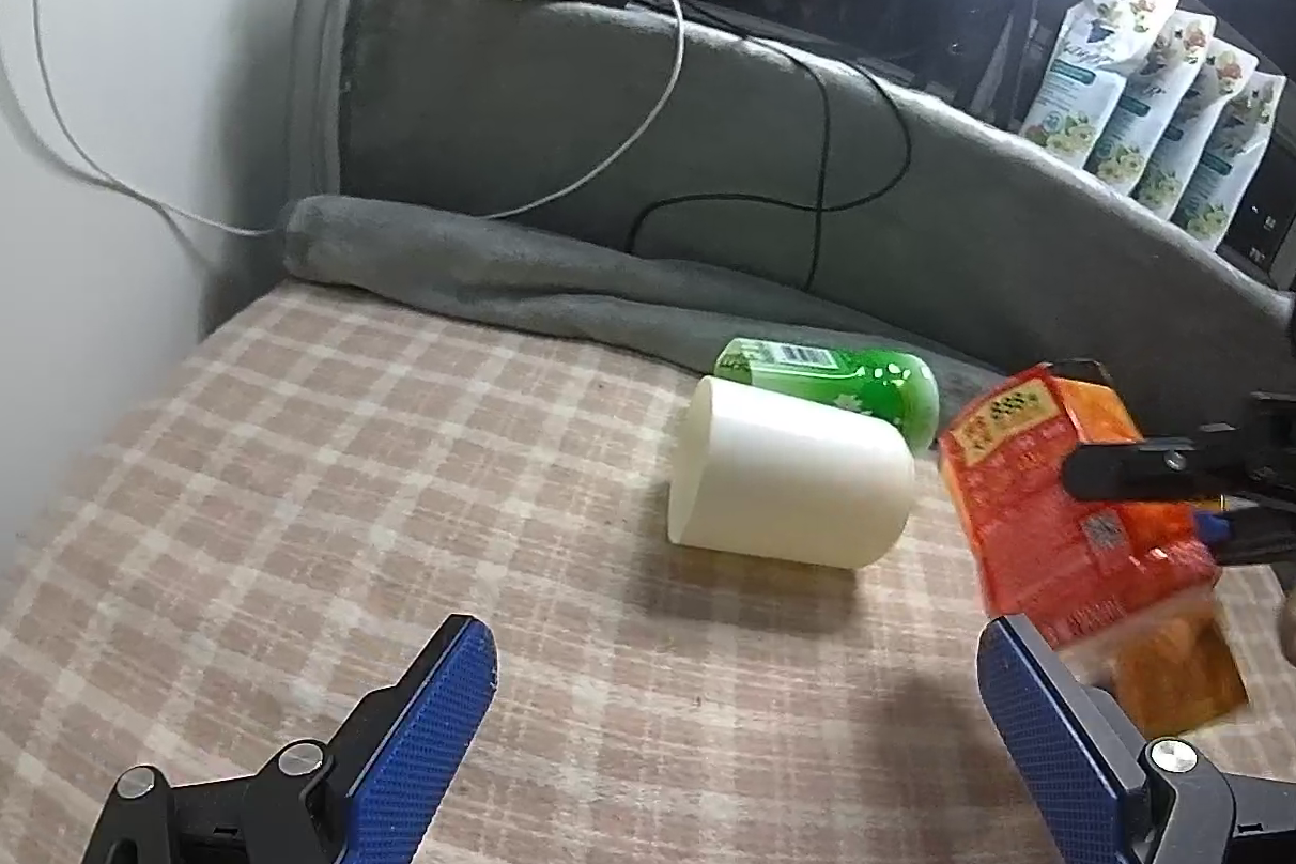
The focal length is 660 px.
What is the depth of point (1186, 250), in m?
0.387
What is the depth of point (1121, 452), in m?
0.175
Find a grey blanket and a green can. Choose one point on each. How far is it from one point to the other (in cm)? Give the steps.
Grey blanket: pixel (474, 102), depth ~ 35.0 cm
Green can: pixel (890, 387), depth ~ 34.4 cm
Offset in the image plane ~ 30.7 cm
Depth offset = 35.0 - 34.4 = 0.6 cm
Straight-line distance = sqrt(offset in the image plane**2 + depth offset**2) = sqrt(30.7**2 + 0.6**2) = 30.7 cm
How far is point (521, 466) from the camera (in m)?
0.296
